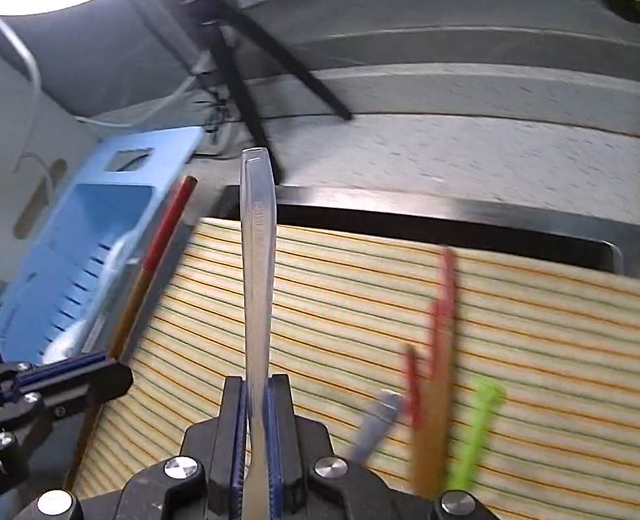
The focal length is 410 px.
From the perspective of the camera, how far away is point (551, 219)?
26.0 cm

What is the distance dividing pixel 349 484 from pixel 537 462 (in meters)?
0.147

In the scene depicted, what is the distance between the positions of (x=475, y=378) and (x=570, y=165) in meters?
0.197

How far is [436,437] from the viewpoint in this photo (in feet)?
0.607

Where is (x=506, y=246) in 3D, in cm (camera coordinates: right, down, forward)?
(13.0, -1.1, 26.3)

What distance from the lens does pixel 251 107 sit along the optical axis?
1.066 ft

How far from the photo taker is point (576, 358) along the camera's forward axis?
0.180m

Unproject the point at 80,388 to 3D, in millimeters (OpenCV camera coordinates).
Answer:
(-102, 55, 148)

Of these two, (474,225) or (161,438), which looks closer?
(161,438)

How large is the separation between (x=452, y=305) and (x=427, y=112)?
0.208m

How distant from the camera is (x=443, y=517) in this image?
6.2cm

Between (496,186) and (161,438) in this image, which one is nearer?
(161,438)

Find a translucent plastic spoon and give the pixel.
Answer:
(257,272)

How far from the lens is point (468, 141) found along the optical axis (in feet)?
1.058

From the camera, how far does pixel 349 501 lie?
67mm

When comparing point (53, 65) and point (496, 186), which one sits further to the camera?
point (53, 65)

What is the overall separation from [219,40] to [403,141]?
0.582ft

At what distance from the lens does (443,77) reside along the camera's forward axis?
1.017 feet
